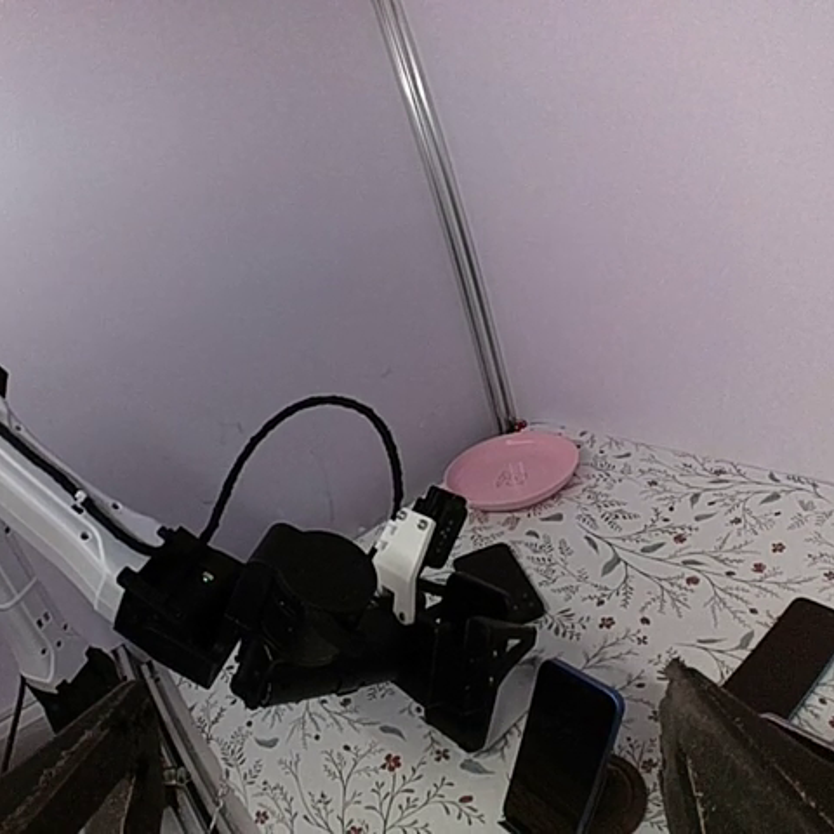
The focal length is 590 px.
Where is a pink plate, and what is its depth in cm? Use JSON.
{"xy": [513, 469], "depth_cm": 87.2}
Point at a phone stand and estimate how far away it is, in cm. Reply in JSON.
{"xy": [621, 808], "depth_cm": 35.0}
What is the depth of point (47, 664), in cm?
43.1
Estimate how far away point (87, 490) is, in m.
0.353
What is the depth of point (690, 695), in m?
0.083
